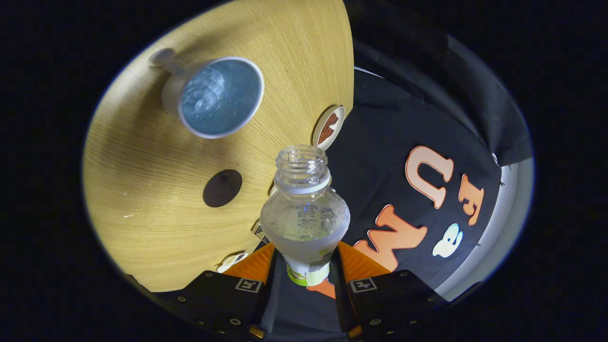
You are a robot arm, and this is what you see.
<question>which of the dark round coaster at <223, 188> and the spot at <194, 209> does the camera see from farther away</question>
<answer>dark round coaster at <223, 188></answer>
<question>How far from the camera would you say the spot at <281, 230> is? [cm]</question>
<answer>9</answer>
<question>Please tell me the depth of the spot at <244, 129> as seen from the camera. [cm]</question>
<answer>26</answer>
